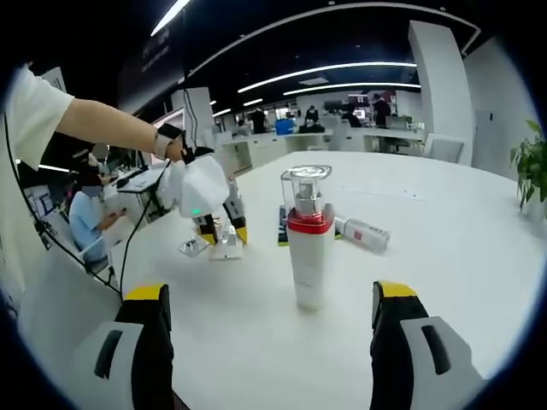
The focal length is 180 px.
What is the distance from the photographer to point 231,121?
16.250 ft

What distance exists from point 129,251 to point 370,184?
2.433 feet

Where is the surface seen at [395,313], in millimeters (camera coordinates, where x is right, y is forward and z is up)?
(61, 61, -53)

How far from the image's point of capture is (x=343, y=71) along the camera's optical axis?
3.584 meters

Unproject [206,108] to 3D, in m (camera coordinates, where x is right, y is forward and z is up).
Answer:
(-1.652, 4.005, 2.503)

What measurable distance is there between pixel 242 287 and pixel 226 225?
190mm

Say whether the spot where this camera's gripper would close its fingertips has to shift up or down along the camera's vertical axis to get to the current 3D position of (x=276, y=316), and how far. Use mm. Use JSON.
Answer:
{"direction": "down", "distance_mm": 84}

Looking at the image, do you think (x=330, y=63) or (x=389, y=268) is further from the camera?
(x=330, y=63)

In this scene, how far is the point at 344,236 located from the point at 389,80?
5275mm

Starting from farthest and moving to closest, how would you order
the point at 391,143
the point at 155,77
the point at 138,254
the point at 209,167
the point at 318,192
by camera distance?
the point at 391,143 > the point at 155,77 > the point at 138,254 > the point at 209,167 > the point at 318,192

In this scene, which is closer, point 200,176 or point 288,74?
point 200,176

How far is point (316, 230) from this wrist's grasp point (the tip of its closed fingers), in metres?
0.047

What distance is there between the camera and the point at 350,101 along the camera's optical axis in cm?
388.2

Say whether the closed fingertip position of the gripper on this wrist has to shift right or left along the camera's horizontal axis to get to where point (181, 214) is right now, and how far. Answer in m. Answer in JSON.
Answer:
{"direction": "left", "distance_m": 0.126}

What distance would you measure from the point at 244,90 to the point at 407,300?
562.5cm

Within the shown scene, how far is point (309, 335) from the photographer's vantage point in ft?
0.540

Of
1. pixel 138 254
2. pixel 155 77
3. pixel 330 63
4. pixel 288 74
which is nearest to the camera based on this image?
pixel 138 254

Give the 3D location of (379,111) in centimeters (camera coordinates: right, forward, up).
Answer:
(222.0, 284.5, 192.4)

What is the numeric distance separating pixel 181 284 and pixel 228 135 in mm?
3777

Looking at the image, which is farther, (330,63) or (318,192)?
(330,63)

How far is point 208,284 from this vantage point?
26.3 cm

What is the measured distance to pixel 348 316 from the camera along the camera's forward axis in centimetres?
17.5

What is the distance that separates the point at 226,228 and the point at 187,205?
203 millimetres

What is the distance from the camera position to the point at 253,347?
0.160 m

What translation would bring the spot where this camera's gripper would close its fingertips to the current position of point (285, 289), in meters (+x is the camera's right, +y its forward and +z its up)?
(0.010, 0.108, -0.064)

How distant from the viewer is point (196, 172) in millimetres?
203

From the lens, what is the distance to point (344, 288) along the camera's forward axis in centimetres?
21.5
